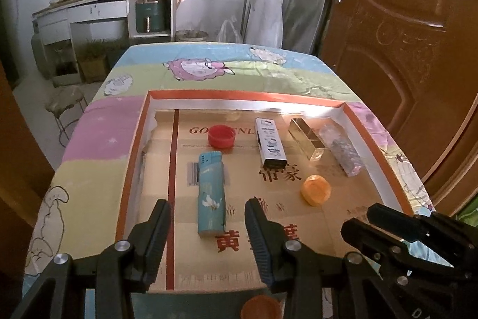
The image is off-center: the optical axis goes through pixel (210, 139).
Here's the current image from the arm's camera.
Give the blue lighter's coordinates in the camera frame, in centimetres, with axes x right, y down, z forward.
(0.1, 3.7, 18.1)

